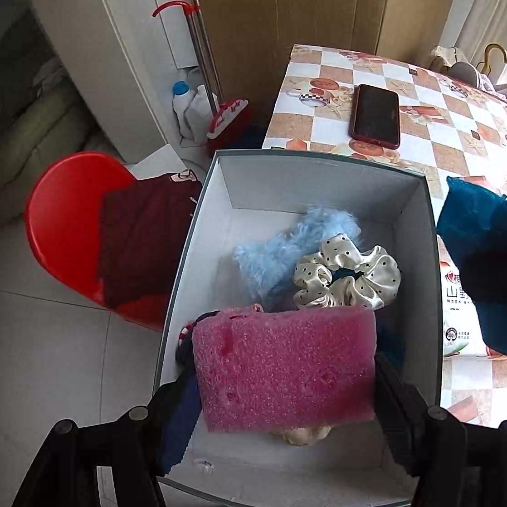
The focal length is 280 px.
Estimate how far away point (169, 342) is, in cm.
19.2
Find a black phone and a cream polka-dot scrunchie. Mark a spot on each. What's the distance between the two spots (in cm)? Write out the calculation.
Black phone: pixel (376, 107), depth ≈ 38.4 cm
Cream polka-dot scrunchie: pixel (373, 289), depth ≈ 23.5 cm
Offset across the image ≈ 31.6 cm
Depth offset = 38.4 − 23.5 = 14.9 cm
Total distance = √(offset across the image² + depth offset²) = √(31.6² + 14.9²) = 34.9 cm
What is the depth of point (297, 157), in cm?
24.2
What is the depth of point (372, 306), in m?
0.234
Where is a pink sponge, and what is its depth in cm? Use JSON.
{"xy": [290, 369], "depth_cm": 10.0}
